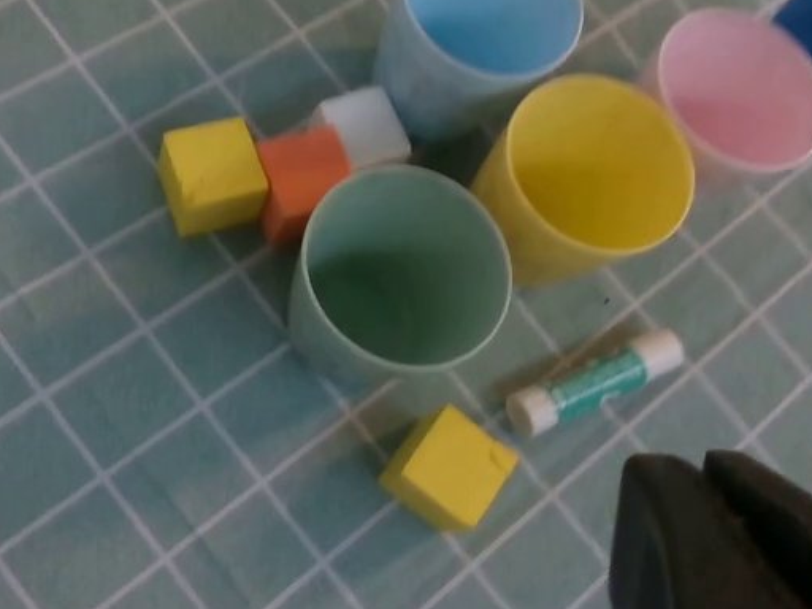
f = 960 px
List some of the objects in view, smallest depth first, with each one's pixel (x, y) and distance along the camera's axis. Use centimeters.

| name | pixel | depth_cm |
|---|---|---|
| yellow cube | [449, 471] | 36.6 |
| yellow cube | [213, 178] | 38.3 |
| orange cube | [300, 168] | 39.1 |
| glue stick | [536, 409] | 40.2 |
| green cup | [402, 271] | 40.3 |
| white cube | [370, 132] | 41.4 |
| yellow cup | [589, 172] | 42.1 |

